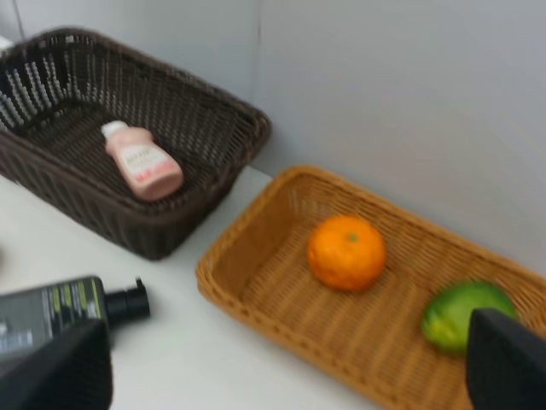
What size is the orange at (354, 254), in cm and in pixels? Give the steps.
True size ≈ 7.4 cm
Opposite edges: (308, 248), (384, 258)
Apparent size = √((384 − 308)² + (258 − 248)²) = 77 px
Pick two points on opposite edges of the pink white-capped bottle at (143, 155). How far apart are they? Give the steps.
True size ≈ 4.5 cm
Opposite edges: (120, 170), (157, 146)
Apparent size = √((157 − 120)² + (170 − 146)²) = 44 px
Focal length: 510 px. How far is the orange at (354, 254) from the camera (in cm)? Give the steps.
Depth = focal length × true size / apparent size = 510 × 7.4 / 77 = 49.0 cm
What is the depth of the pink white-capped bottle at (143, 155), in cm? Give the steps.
Depth = focal length × true size / apparent size = 510 × 4.5 / 44 = 52.2 cm
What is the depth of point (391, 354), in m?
0.477
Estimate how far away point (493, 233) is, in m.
0.502
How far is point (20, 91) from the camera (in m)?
0.587
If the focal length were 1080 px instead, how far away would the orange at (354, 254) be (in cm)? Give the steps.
Depth = focal length × true size / apparent size = 1080 × 7.4 / 77 = 103.8 cm
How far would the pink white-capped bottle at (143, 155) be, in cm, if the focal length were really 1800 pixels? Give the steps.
Depth = focal length × true size / apparent size = 1800 × 4.5 / 44 = 184.1 cm
